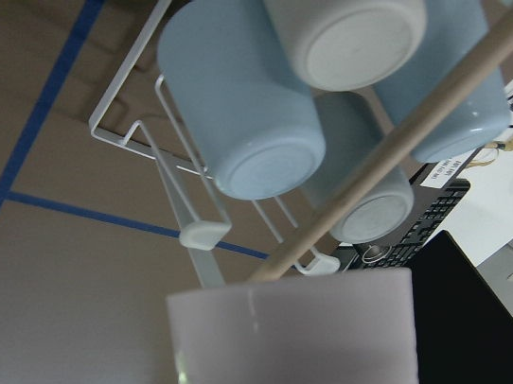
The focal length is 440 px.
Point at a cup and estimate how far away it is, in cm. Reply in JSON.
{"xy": [299, 363], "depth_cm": 9.6}
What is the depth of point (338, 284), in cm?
9.8
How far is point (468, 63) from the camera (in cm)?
18.8
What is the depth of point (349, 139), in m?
0.27
